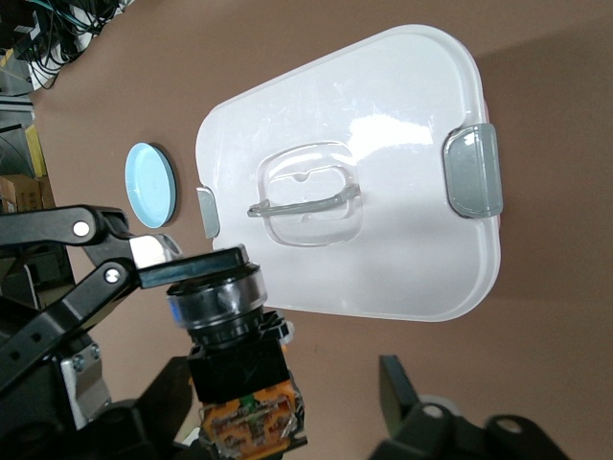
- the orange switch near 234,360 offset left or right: 0.5 inches to the left
